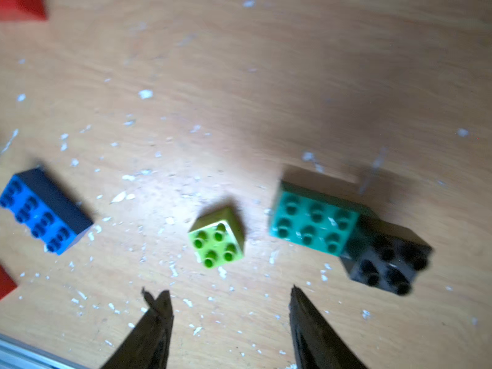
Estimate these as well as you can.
### If the image were flipped top to bottom before planning, on which side, left or right, would the blue brick at 40,206 appear?
Left.

### Answer true or false: in the wrist camera view, the gripper is to the right of the blue brick at 40,206.
True.

### Would nudging the teal brick at 315,218 leftward in the camera's view give it more room from the lime square brick at 216,236?
No.

### Starting at the teal brick at 315,218 in the picture, which horizontal direction leads toward the lime square brick at 216,236, right or left?
Left.

